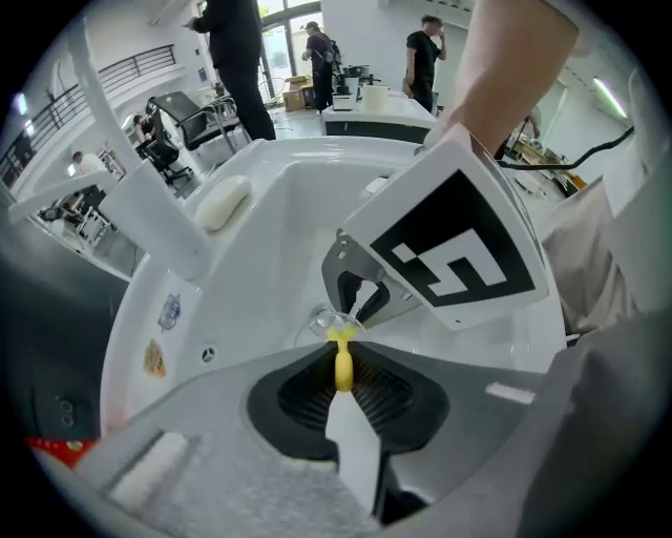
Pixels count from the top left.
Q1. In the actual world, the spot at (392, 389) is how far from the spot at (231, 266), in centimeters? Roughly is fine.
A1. Approximately 18 centimeters.

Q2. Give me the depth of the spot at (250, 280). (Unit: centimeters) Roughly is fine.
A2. Approximately 19 centimeters.

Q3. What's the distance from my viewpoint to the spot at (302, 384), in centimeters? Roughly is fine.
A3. Approximately 6 centimeters.

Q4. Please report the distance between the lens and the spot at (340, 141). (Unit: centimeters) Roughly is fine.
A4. Approximately 23 centimeters.

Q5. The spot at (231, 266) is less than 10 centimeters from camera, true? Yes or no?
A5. No.

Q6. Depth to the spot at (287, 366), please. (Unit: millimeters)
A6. Approximately 69 millimeters.

